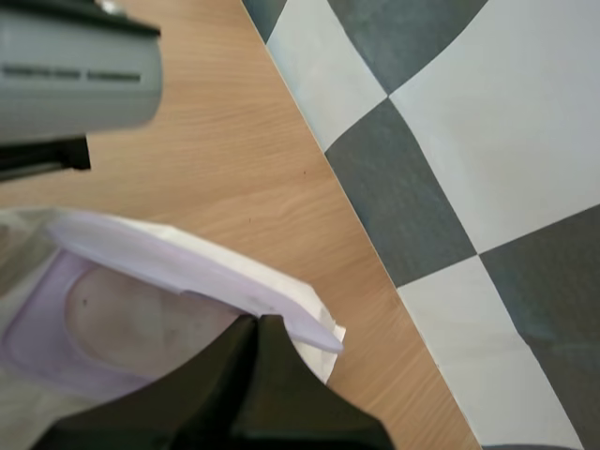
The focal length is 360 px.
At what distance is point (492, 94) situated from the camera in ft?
0.822

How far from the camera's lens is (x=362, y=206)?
1.168 ft

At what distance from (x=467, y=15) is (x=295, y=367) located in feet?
0.914

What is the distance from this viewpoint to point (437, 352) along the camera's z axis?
13.01 inches

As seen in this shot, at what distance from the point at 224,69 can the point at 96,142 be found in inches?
5.89

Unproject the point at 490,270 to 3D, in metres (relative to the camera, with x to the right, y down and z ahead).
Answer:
(0.148, 0.033, 0.283)

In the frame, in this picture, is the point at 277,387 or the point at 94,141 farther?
the point at 94,141

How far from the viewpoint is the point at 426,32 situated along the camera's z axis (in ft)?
0.917

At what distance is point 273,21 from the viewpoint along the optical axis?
38.9cm

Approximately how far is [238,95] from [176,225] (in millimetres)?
154

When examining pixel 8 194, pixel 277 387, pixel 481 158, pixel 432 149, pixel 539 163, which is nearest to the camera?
pixel 277 387

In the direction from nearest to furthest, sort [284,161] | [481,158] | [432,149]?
[481,158]
[432,149]
[284,161]

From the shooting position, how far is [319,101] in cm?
36.4

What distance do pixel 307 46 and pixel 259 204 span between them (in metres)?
0.178

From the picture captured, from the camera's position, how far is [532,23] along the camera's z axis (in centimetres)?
22.0

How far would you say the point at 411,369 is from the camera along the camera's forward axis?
0.314 metres

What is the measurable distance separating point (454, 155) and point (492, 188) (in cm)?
4.0

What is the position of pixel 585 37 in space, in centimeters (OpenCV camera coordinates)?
(15.5, -10.5, 19.8)

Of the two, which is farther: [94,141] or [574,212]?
[94,141]

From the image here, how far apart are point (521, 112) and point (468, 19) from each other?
79mm

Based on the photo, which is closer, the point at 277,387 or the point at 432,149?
the point at 277,387

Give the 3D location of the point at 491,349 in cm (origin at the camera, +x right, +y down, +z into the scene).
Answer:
(15.5, 9.8, 29.4)

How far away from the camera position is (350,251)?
333 millimetres
